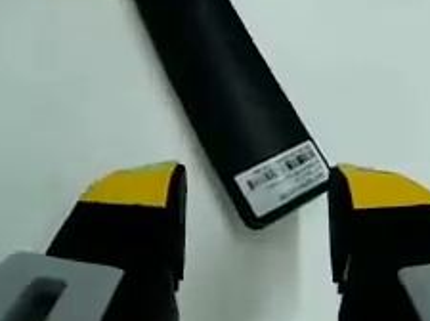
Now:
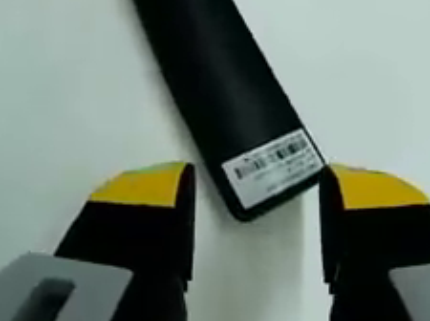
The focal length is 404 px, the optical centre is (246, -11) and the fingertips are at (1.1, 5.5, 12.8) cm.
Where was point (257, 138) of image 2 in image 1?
[267, 150]
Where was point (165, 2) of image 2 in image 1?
[174, 20]
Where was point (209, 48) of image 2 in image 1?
[218, 64]
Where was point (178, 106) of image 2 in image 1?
[191, 122]
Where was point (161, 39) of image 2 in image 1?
[171, 56]
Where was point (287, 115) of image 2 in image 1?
[295, 126]
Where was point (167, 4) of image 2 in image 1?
[175, 22]
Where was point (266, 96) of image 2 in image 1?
[274, 108]
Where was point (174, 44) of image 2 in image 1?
[184, 61]
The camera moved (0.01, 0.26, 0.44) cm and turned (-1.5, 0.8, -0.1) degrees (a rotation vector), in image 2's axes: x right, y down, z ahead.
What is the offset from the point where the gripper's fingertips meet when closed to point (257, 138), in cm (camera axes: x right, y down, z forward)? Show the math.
Same point in image 1: (267, 150)
Lens distortion: too large to triangulate
Depth ≈ 12.5 cm
Right of the camera ≈ 0.4 cm
Down from the camera ≈ 4.9 cm
From the fingertips = (right, down, depth) − fingertips = (0.4, 4.9, 12.5) − (1.1, 5.5, 12.8) = (-0.7, -0.6, -0.3) cm
Between the fingers? yes
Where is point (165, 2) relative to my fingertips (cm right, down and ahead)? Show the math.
Same point in image 1: (174, 20)
Lens distortion: small
Corrected for the turn = (174, 20) rotated by (1.5, -0.8, 0.1) degrees = (168, 9)
Shift in y = 9 − 2 = 7 px, too small to triangulate
Depth ≈ 15.1 cm
Right of the camera = (x − centre x) × depth / focal length = (165 − 246) × 15.1 / 404 = -3.0 cm
Down from the camera = (y − centre y) × depth / focal length = (2 − (-11)) × 15.1 / 404 = 0.5 cm
From the fingertips = (right, down, depth) − fingertips = (-3.0, 0.5, 15.1) − (1.1, 5.5, 12.8) = (-4.1, -5.0, 2.3) cm
Between the fingers? no
